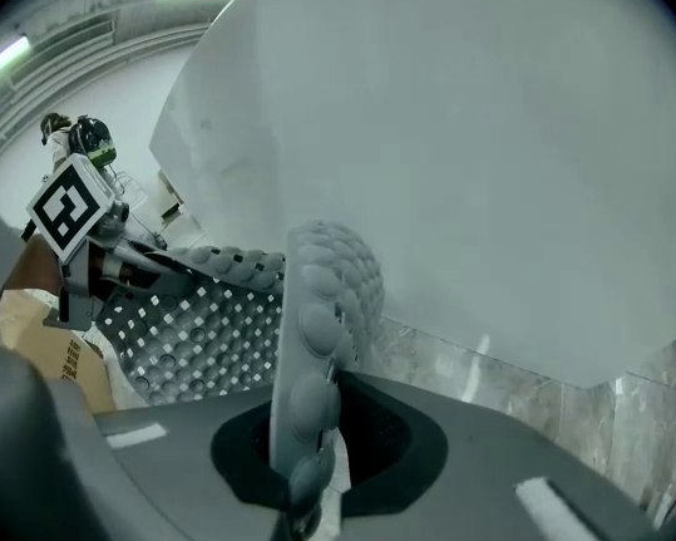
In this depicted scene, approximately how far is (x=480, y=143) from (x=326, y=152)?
16.2 cm

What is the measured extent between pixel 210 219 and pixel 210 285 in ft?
1.73

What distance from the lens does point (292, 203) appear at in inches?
12.06

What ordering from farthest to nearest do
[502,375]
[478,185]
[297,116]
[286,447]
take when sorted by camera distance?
[502,375] > [297,116] > [478,185] > [286,447]

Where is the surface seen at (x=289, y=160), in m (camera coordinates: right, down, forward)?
(-0.069, -0.157, 0.246)

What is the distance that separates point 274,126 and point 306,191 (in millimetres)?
102

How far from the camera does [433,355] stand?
1.032 feet

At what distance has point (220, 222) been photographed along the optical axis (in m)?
0.56

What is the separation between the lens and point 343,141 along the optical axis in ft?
0.62

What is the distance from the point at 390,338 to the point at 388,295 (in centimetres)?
9.3

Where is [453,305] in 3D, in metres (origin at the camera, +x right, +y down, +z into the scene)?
(0.178, 0.052, 0.263)

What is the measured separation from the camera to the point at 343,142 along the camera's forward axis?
19.1 centimetres

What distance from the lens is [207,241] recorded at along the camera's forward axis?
37.82 inches

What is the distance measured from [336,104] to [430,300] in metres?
0.29

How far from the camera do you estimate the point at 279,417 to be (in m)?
0.07

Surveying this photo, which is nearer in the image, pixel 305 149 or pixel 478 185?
pixel 478 185

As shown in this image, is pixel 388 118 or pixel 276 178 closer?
pixel 388 118

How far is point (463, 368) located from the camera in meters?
0.28

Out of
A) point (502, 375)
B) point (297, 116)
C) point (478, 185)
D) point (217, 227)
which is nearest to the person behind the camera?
point (478, 185)

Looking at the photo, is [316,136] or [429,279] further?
[429,279]

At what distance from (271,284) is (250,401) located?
19.6cm

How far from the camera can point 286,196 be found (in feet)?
0.98

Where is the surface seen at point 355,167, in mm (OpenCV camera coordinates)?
(20, -118, 204)
